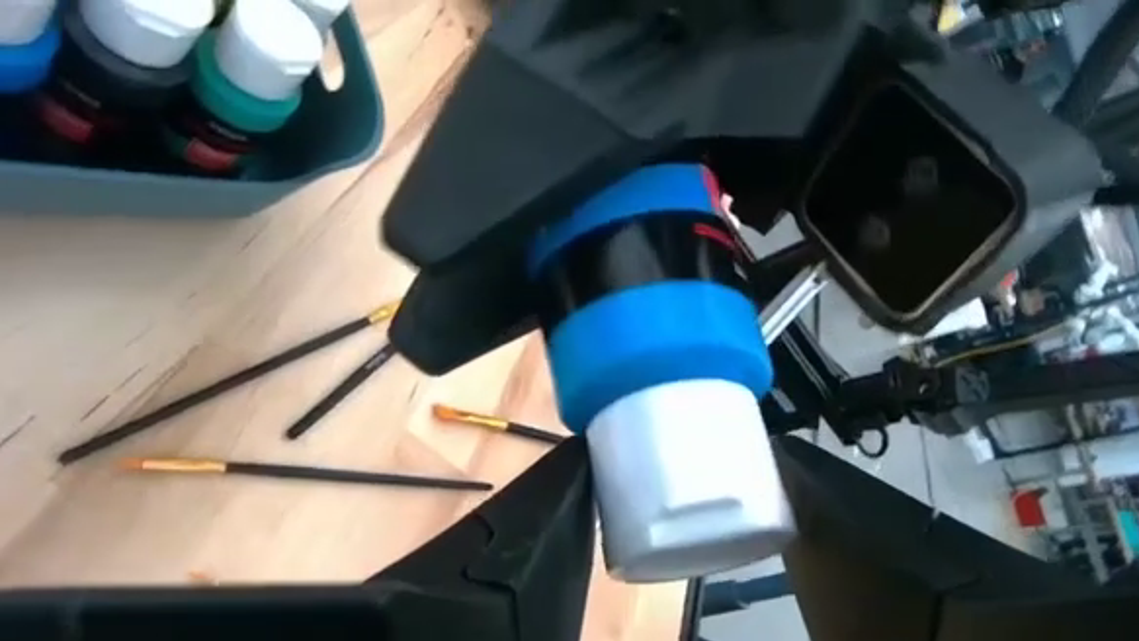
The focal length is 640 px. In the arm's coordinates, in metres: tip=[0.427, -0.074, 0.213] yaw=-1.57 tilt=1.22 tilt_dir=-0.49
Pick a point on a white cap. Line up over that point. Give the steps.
White cap: at (688, 475)
Spot straight below the gripper: (177, 639)
Offset right in the picture ≈ -0.017 m (measured in the arm's xy plane; from this camera angle, the point appears right of the landing spot)
Offset up in the picture ≈ -0.011 m (measured in the arm's xy plane; from this camera angle, the point appears above the landing spot)
Picture right, in the arm's axes = (cos(yaw), sin(yaw)) = (cos(-1.57), sin(-1.57)) = (0.001, -1.000)
Picture up, in the arm's axes = (-sin(yaw), cos(yaw)) = (1.000, 0.001)
Move = offset right * picture right + offset up * picture up = -0.017 * (0.001, -1.000) + (-0.011) * (1.000, 0.001) = (-0.011, 0.017) m
Goal = tip + move = (0.427, -0.074) + (-0.011, 0.017) = (0.416, -0.057) m
Length of the move = sqrt((-0.011)^2 + 0.017^2) = 0.02025 m
Lined up before moving (within 0.02 m)? 0.02025 >= 0.02, so no
